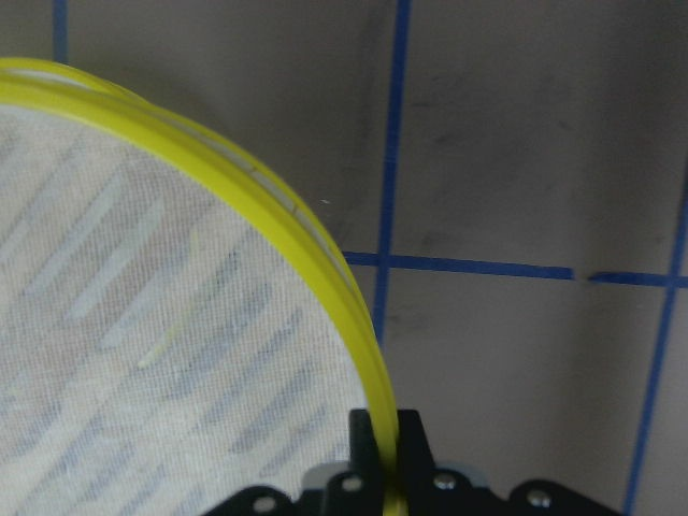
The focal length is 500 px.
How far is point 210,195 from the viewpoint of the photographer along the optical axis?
0.471 feet

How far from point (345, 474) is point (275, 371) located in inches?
1.95

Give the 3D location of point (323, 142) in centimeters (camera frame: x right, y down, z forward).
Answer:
(-2.0, -8.4, 36.9)

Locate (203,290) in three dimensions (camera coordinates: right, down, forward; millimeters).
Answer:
(-47, 11, 158)

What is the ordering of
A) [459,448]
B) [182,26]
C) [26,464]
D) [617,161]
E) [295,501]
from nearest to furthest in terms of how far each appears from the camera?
[295,501]
[26,464]
[182,26]
[617,161]
[459,448]

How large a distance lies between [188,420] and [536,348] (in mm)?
319

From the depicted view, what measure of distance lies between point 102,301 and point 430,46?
294 mm

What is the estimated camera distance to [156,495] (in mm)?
172

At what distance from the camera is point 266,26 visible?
13.87 inches

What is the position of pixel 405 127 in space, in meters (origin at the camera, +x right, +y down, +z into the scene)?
(0.041, -0.095, 0.370)

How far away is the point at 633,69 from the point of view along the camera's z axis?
1.210 feet

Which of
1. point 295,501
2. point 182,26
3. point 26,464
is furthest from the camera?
point 182,26

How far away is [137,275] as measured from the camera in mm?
159

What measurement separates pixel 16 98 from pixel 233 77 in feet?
0.90

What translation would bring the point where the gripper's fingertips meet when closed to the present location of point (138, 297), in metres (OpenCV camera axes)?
(-0.080, -0.046, 0.002)

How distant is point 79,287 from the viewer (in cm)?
15.9

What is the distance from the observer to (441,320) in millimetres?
400

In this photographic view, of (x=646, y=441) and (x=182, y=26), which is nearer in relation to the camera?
(x=182, y=26)

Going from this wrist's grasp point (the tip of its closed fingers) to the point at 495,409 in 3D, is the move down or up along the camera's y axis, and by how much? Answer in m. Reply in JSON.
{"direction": "down", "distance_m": 0.069}

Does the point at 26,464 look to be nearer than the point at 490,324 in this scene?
Yes

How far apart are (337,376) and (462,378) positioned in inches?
11.18

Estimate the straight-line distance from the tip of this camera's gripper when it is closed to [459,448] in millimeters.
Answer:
294

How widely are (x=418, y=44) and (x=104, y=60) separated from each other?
8.84 inches

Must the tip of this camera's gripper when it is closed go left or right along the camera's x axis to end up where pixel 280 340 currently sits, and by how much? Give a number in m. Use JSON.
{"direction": "left", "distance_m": 0.033}

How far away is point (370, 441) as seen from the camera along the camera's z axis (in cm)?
13.6

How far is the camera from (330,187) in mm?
376

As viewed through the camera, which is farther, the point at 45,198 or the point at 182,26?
the point at 182,26
